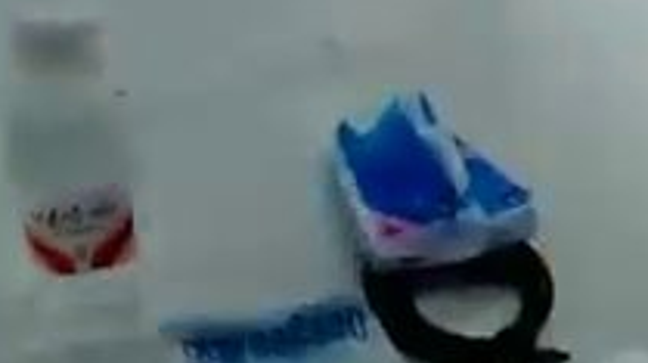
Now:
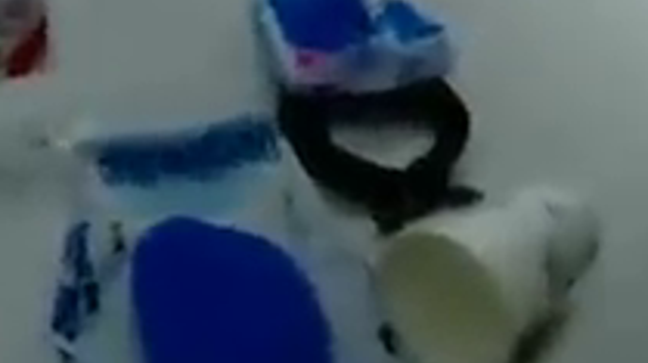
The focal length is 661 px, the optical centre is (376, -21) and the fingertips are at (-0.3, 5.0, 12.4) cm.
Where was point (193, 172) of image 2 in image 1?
[282, 353]
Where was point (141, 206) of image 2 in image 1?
out of view
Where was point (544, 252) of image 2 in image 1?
out of view
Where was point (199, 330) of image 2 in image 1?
out of view
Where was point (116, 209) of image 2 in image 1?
out of view
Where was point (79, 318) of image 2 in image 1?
out of view
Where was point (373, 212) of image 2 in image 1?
out of view
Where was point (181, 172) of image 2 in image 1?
[270, 353]
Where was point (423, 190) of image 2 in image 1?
[512, 355]
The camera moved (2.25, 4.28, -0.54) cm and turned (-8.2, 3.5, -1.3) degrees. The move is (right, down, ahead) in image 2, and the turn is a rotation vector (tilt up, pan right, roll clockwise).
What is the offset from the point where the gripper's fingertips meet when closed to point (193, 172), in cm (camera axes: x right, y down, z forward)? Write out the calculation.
Same point in image 1: (282, 353)
Lens distortion: too large to triangulate
Estimated depth ≈ 30.2 cm
Right of the camera ≈ -8.8 cm
Down from the camera ≈ 9.3 cm
From the fingertips = (right, down, depth) − fingertips = (-8.8, 9.3, 30.2) − (-0.3, 5.0, 12.4) = (-8.5, 4.3, 17.8) cm
Would closing now pinch that exact spot? no
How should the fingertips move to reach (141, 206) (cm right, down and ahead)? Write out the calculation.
Same point in image 1: out of view, so can't triangulate
Estimated depth ≈ 27.9 cm
Right of the camera ≈ -10.9 cm
Down from the camera ≈ 10.5 cm
From the fingertips = (right, down, depth) − fingertips = (-10.9, 10.5, 27.9) − (-0.3, 5.0, 12.4) = (-10.6, 5.5, 15.5) cm
Would closing now pinch that exact spot? no
